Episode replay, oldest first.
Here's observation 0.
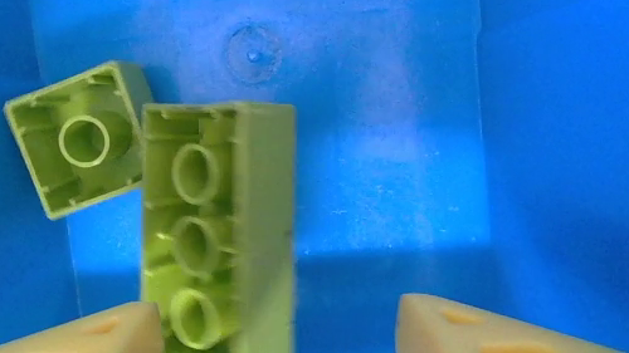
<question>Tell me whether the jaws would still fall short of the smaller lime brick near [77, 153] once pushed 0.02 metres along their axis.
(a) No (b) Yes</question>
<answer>(b) Yes</answer>
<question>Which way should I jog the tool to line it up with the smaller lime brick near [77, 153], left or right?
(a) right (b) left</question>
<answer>(b) left</answer>
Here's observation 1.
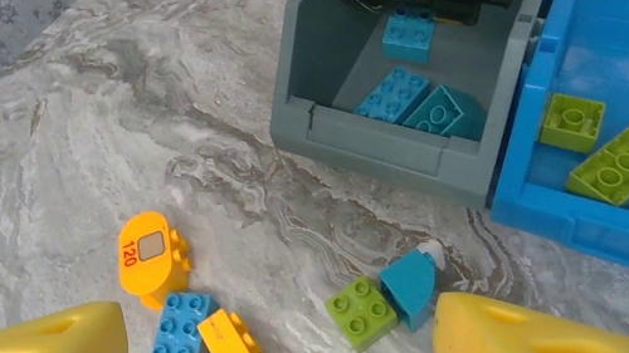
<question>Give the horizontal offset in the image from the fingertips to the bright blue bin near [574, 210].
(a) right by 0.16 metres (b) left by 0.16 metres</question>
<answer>(a) right by 0.16 metres</answer>
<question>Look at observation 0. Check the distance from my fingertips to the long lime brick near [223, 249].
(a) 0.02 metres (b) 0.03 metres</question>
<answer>(a) 0.02 metres</answer>
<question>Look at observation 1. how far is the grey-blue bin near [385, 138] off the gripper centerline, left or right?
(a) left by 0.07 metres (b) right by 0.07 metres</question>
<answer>(b) right by 0.07 metres</answer>
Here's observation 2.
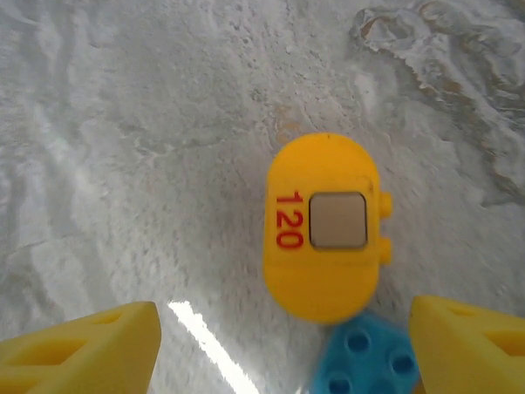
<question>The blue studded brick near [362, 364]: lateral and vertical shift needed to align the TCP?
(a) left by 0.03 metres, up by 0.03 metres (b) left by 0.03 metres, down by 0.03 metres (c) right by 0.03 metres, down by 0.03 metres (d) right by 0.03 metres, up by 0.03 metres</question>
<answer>(c) right by 0.03 metres, down by 0.03 metres</answer>
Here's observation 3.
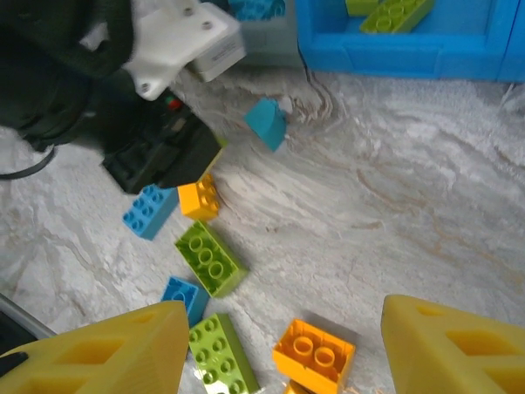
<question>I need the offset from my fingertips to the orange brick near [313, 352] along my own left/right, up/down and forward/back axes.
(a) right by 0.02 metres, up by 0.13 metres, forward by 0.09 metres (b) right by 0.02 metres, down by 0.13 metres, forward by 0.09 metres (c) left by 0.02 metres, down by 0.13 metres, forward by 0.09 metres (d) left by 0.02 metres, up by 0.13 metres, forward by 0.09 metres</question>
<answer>(b) right by 0.02 metres, down by 0.13 metres, forward by 0.09 metres</answer>
